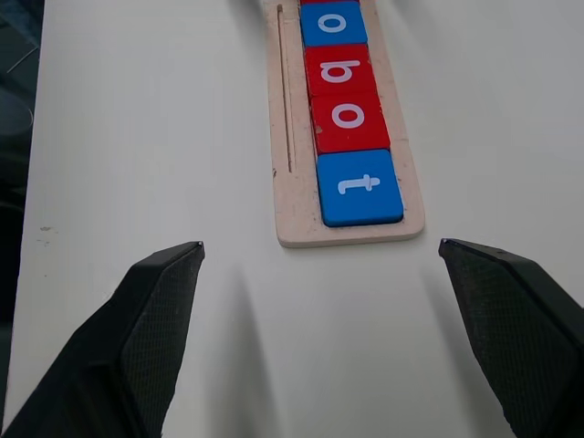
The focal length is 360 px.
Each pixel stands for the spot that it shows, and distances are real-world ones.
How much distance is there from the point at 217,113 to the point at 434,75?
109 mm

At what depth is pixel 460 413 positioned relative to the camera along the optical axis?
0.12 m

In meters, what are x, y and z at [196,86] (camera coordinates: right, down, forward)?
(-0.044, -0.064, 0.175)

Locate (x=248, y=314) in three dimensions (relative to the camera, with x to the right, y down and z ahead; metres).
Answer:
(-0.015, 0.037, 0.138)

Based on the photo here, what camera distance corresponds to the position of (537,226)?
14.9cm

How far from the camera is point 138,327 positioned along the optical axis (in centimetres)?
6.2

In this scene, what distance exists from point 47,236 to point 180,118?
76mm

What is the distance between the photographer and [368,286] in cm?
14.0

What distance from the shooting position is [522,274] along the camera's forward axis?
0.234ft

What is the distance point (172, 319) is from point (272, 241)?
0.07 metres

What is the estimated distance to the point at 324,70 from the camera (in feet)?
0.54

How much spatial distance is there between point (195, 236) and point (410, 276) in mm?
88

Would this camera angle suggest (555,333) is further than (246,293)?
No

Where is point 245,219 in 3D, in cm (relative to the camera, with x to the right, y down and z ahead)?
(-1.8, 0.0, 15.2)

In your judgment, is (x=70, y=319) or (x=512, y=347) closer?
(x=512, y=347)

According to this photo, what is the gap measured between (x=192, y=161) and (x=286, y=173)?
0.04 metres

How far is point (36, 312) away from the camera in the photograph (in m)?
0.14

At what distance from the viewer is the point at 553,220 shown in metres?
0.15

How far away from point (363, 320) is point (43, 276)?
0.13 m

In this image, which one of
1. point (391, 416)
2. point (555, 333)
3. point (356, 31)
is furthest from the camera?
point (356, 31)

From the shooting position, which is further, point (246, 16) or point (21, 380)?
point (246, 16)

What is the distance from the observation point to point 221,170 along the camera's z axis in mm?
159

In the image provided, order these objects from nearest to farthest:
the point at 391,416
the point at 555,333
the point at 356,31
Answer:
the point at 555,333, the point at 391,416, the point at 356,31
